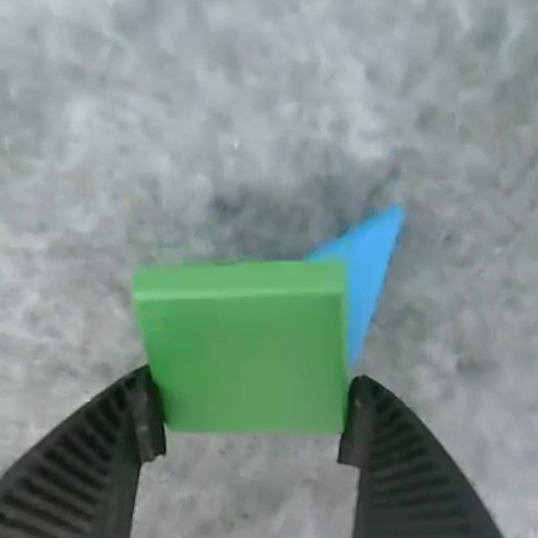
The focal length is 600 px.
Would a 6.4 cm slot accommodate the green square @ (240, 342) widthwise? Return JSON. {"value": true}
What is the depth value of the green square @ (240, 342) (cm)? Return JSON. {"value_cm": 10.9}
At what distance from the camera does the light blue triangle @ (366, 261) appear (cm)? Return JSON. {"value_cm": 12.1}
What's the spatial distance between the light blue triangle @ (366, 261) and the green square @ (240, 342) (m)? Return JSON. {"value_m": 0.032}
